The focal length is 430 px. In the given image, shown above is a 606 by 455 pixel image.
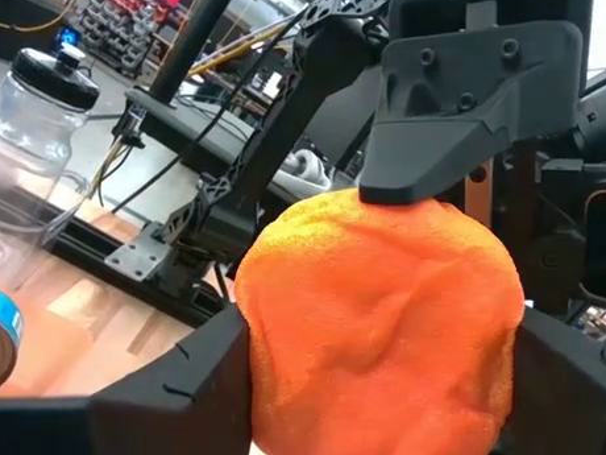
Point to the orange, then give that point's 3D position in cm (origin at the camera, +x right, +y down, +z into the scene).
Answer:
[374, 321], at (1.4, 1.8, 8.0)

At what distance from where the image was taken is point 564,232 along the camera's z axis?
5.83 inches

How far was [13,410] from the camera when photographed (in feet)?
0.120

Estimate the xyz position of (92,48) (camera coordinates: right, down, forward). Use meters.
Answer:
(-2.283, -1.956, 4.868)

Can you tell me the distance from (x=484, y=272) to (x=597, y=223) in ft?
0.326

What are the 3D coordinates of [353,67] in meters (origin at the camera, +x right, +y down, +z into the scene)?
(0.056, -0.172, 0.461)

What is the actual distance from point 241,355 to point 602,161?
0.190 meters

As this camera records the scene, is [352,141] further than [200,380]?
Yes

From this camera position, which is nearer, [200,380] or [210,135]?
[200,380]

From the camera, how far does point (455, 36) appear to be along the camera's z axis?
125 mm

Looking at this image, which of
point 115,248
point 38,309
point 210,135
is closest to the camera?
point 38,309

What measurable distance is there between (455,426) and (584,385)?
2.7cm

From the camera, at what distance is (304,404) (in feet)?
0.269

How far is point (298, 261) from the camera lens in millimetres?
83

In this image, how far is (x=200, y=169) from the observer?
843 millimetres

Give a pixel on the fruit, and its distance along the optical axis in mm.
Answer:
(273, 368), 83 mm

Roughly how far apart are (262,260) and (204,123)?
91.9 centimetres

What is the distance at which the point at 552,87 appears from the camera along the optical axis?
0.113 metres

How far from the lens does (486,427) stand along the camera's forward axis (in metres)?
0.080
